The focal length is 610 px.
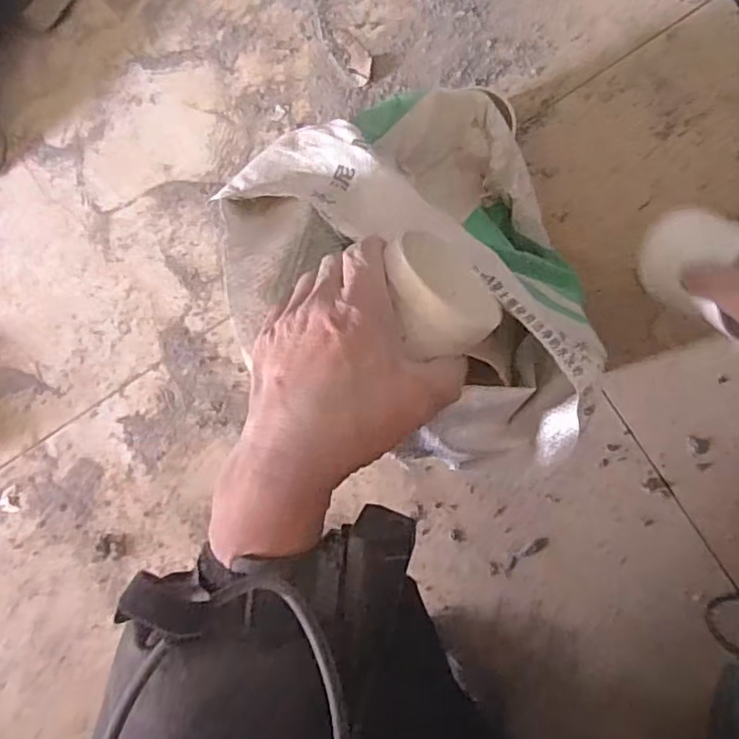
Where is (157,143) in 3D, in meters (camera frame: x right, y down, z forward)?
(-0.254, -0.275, 0.724)

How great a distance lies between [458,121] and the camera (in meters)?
0.550

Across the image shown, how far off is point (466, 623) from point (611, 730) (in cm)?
16.8

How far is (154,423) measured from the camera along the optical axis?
0.751 metres

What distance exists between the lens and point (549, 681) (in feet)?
2.165

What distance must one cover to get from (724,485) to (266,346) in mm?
510

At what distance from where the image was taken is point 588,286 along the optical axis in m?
0.644

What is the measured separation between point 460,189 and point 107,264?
0.441 m

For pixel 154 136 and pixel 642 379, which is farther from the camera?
pixel 154 136

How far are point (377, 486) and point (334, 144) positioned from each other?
0.376 m

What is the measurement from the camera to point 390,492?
2.293ft

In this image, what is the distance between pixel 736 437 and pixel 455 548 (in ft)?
1.013

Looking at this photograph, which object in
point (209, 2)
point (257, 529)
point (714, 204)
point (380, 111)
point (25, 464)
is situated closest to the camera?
point (257, 529)

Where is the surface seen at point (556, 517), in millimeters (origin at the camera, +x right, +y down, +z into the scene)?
(197, 149, 656)

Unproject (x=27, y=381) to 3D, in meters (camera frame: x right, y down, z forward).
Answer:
(-0.406, 0.008, 0.773)

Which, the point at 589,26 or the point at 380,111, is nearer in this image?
the point at 380,111

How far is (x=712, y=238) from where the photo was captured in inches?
15.85

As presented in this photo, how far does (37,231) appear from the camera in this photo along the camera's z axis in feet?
2.523

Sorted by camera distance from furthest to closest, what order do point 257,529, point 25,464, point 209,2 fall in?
point 25,464
point 209,2
point 257,529

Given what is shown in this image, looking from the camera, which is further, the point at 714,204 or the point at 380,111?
the point at 714,204

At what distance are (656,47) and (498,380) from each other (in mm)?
420

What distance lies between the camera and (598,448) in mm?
641

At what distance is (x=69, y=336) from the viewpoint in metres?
0.766
